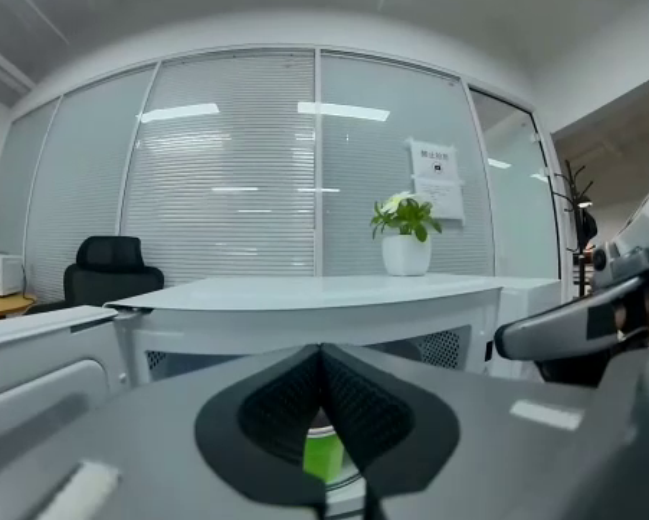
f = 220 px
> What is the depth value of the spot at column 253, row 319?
14 cm
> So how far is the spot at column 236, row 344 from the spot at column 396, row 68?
180 cm
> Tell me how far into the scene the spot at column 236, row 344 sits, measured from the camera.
14 cm
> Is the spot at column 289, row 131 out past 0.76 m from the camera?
yes
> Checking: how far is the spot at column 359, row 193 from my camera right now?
108 cm
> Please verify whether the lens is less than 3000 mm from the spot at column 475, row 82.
yes
